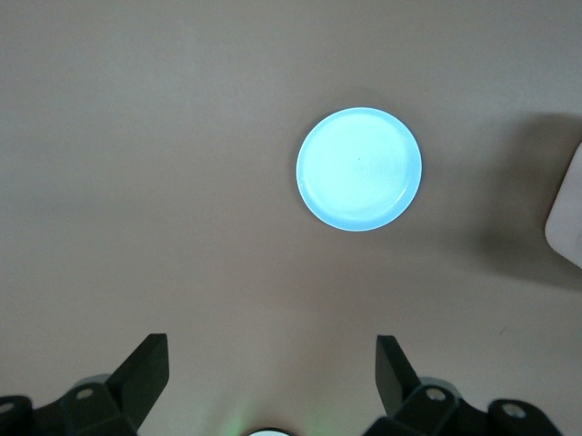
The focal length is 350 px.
Is the blue plate at (358, 161) located at the right of the gripper, in this picture? Return a boolean. True
How far ahead, along the approach direction, is the blue plate at (358, 161) from the gripper fingers? Give it in m. 0.384
